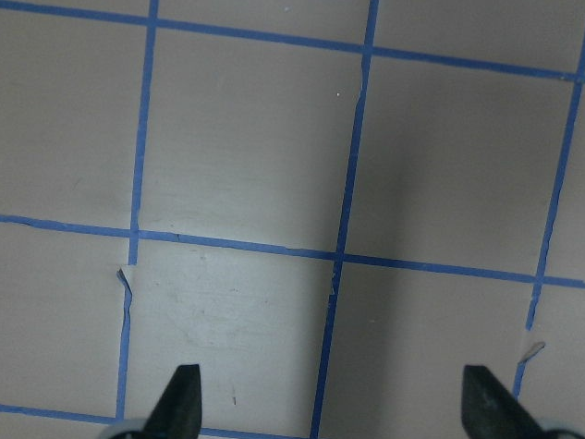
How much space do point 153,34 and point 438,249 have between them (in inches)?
15.92

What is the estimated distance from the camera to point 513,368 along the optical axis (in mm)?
524

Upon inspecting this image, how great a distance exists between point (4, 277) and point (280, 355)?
0.34m

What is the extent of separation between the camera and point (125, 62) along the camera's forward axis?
0.47 meters

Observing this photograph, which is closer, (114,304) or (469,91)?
(469,91)

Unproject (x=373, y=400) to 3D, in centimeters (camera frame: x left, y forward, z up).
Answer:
(-10.1, 52.9, -22.5)

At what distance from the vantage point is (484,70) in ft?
1.56

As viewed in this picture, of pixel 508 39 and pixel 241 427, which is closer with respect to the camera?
pixel 508 39

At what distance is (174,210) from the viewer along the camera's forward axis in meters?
0.50

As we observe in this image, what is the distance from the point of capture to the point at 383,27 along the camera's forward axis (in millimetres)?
470

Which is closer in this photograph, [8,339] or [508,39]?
[508,39]

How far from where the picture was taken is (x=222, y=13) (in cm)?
46.8

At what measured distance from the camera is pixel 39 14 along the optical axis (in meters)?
0.47

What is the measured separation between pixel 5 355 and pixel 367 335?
0.44m

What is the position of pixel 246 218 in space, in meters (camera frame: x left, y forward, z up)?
(0.054, 0.498, 0.001)

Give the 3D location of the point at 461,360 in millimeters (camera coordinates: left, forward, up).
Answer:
(-208, 523, -174)

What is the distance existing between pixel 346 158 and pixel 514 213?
20.9cm

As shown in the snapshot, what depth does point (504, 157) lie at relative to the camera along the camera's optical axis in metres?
0.49

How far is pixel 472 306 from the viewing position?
0.51m

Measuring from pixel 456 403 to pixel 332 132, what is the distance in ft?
1.21

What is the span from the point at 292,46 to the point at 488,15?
22.0cm
